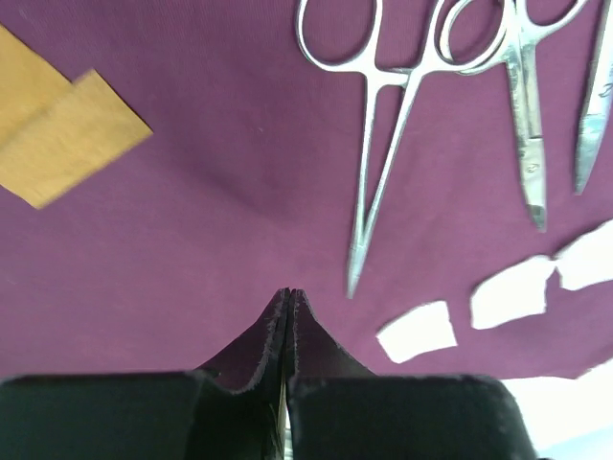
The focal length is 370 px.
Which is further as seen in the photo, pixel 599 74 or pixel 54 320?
pixel 54 320

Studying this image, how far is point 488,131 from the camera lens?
156 millimetres

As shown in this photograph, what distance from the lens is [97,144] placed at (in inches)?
5.07

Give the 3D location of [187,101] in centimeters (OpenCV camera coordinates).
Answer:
(-4.2, -4.4, 12.5)

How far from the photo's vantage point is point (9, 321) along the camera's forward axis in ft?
0.597

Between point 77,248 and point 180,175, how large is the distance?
59 millimetres

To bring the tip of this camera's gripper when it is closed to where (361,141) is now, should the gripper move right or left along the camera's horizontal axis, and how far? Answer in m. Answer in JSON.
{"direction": "right", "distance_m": 0.027}

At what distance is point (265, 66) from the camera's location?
0.122 m

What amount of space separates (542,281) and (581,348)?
0.541 feet

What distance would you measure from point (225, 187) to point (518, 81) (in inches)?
4.77

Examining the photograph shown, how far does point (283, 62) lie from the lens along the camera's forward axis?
122 mm

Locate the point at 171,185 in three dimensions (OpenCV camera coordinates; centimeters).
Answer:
(-5.5, -1.9, 14.6)

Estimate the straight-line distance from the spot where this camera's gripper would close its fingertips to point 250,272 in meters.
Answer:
0.046

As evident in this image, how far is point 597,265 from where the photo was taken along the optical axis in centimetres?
24.3

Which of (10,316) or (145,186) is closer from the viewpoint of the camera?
(145,186)

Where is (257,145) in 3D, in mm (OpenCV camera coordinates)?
(-21, -33, 141)

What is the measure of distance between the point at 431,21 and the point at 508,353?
0.973ft

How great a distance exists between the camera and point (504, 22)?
125 millimetres

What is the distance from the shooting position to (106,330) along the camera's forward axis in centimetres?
19.9

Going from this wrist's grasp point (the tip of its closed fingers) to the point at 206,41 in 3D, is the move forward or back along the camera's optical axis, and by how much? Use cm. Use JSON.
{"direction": "back", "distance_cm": 3.5}

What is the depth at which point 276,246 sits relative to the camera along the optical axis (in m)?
0.179

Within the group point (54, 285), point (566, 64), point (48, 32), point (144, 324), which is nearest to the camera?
point (48, 32)

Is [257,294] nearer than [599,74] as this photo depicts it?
No

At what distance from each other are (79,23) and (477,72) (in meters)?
0.131

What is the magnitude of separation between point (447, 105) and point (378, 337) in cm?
16.6

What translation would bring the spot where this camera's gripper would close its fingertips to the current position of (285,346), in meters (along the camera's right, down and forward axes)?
(0.002, 0.003, -0.057)

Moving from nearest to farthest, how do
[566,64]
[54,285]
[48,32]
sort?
[48,32] < [566,64] < [54,285]
